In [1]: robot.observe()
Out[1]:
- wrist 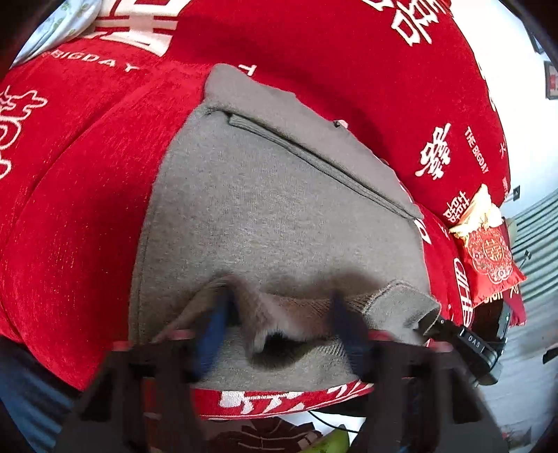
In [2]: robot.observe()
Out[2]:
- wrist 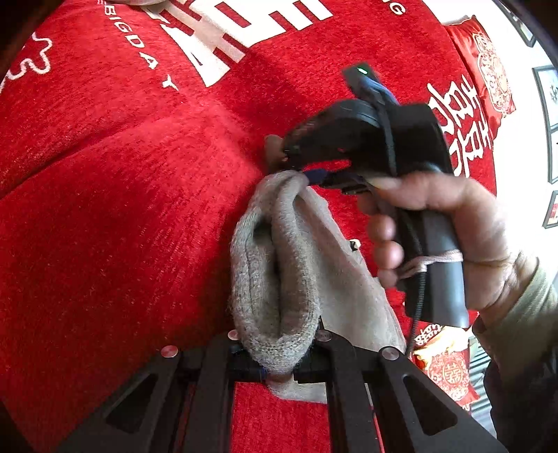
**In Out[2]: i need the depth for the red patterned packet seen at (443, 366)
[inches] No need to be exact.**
26 in.

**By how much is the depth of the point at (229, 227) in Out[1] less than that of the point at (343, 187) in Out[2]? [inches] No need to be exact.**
3 in.

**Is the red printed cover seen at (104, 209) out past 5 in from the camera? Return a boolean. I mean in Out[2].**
False

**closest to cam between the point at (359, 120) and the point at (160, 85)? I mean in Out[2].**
The point at (359, 120).

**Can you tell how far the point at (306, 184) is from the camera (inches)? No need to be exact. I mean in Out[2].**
9 in.

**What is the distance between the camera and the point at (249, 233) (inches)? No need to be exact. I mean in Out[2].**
5 in.

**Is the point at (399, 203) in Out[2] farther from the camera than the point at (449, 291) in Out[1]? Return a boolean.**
False

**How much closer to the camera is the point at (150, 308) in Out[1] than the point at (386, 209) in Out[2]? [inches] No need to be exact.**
1 in.

